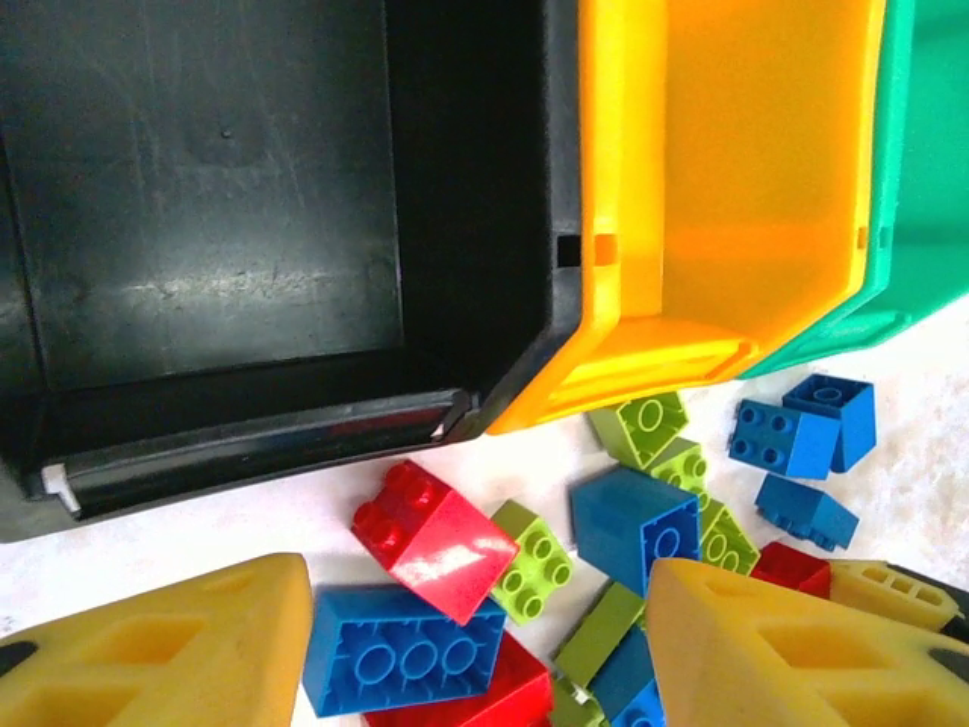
Query: If objects were handed over in order from the top of the image to the bottom, which of the blue brick seen at (401, 652) or the red brick seen at (432, 535) would be handed over first?
Result: the red brick
Query: If y counts upward from the bottom of the image, does min(y of the red brick seen at (432, 535), y of the blue brick seen at (401, 652)) equal the y of the red brick seen at (432, 535)?
Result: no
